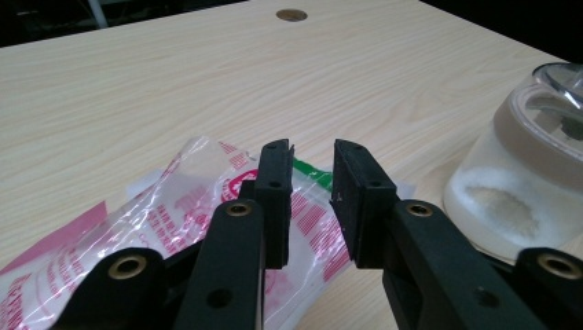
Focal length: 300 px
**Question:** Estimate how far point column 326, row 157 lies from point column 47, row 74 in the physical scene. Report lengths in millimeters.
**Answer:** 314 mm

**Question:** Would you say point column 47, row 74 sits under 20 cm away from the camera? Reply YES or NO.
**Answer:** NO

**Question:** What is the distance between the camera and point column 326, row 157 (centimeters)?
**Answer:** 25.9 cm

